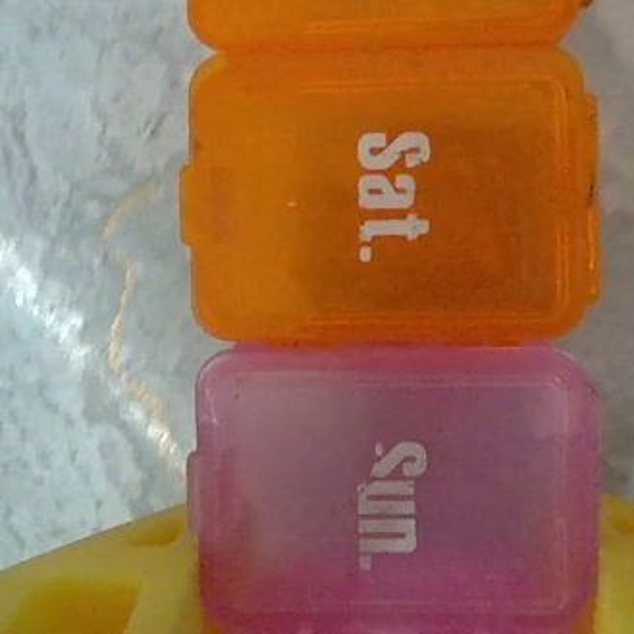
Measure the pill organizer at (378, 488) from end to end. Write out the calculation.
Physical size ≈ 3.9 cm
Opposite edges: (189, 490), (598, 490)
Size in pixels = 598 − 189 = 409 px
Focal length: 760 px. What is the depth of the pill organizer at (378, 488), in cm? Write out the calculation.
Depth = focal length × physical size / size in pixels = 760 × 3.9 / 409 = 7.2 cm
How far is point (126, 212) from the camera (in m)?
0.105
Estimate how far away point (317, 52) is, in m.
0.073
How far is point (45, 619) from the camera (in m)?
0.070
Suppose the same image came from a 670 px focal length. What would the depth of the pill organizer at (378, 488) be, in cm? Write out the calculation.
Depth = focal length × physical size / size in pixels = 670 × 3.9 / 409 = 6.4 cm
